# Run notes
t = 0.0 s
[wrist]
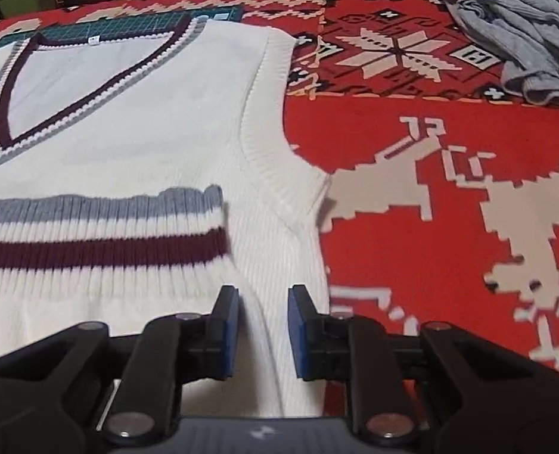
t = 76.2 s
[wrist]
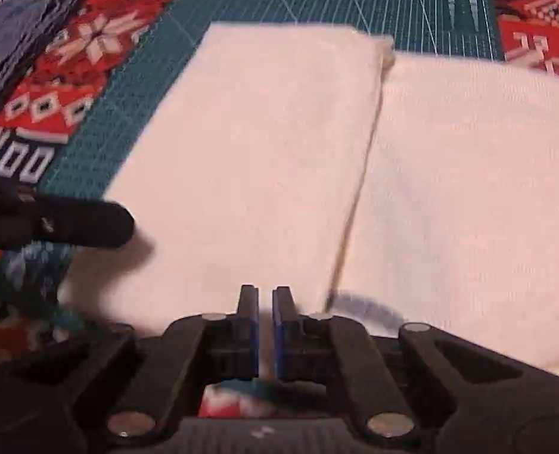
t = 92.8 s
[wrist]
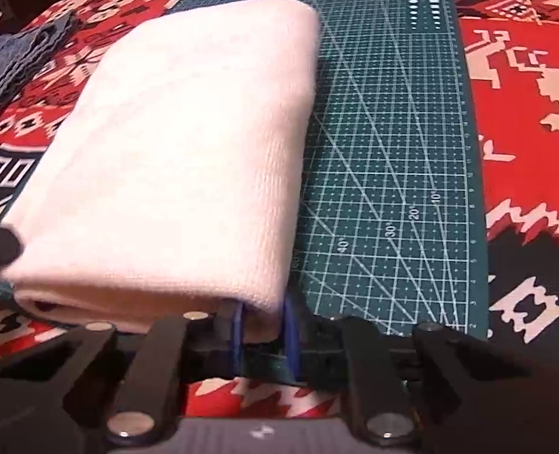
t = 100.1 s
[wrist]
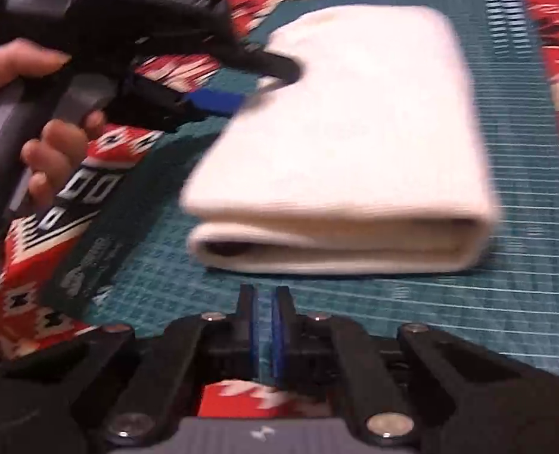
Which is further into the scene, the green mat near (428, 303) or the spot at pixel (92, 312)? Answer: spot at pixel (92, 312)
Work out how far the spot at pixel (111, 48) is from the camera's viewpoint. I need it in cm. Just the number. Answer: 21.4
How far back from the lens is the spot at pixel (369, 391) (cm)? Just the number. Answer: 6.5
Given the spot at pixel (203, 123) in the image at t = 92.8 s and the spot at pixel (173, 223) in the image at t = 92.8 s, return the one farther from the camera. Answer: spot at pixel (203, 123) in the image at t = 92.8 s
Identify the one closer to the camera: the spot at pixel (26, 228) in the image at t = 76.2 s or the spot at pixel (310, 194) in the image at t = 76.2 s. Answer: spot at pixel (26, 228) in the image at t = 76.2 s
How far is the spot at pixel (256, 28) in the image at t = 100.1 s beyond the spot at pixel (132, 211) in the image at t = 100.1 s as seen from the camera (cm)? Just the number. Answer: 17.3
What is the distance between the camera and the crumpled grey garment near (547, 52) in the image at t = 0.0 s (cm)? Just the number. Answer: 25.5
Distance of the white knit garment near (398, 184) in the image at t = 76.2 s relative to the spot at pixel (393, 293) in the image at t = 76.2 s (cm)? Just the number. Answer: 5.5
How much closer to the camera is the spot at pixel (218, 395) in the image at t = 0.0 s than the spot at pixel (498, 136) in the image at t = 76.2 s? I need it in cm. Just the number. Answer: 6.1
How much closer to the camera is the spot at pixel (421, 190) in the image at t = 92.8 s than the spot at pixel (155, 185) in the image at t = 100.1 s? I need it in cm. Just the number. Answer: 9.8
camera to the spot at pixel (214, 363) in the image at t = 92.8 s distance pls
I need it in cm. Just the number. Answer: 8.9
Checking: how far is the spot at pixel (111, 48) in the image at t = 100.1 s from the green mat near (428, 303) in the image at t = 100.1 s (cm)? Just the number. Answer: 20.5
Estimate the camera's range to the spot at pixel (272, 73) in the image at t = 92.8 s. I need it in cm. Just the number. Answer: 18.7
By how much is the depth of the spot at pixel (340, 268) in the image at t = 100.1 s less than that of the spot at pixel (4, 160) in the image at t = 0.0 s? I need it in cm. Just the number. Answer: 4.3
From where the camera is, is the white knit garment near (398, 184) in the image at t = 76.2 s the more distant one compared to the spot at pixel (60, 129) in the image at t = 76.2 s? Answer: Nope.
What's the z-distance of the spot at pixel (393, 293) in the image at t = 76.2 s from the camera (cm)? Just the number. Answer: 17.9
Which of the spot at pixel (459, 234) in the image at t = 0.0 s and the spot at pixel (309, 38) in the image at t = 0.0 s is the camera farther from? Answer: spot at pixel (309, 38) in the image at t = 0.0 s
